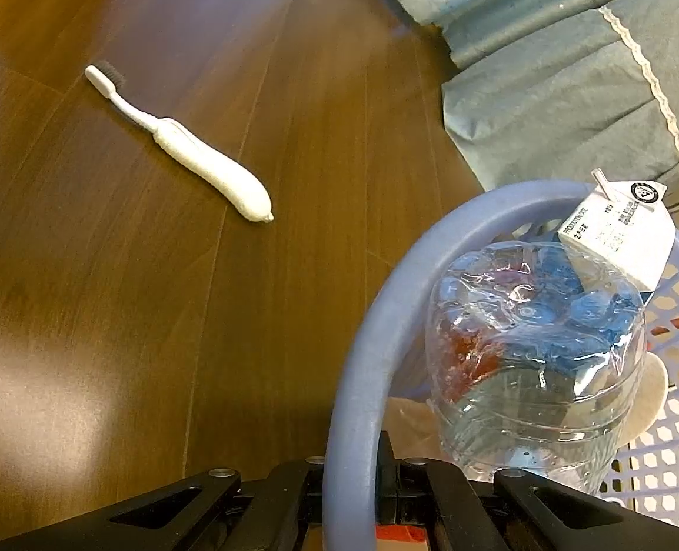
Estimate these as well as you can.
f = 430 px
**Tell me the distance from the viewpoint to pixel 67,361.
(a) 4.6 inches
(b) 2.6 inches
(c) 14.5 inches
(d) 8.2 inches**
d

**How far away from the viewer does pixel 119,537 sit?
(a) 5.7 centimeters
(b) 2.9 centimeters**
a

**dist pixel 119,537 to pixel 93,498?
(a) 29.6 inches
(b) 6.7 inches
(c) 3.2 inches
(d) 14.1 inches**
b

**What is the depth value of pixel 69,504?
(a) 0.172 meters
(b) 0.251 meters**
a

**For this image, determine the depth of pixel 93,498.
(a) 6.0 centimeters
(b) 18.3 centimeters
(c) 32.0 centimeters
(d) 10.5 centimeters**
b

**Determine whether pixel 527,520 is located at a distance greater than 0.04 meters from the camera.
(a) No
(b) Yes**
b

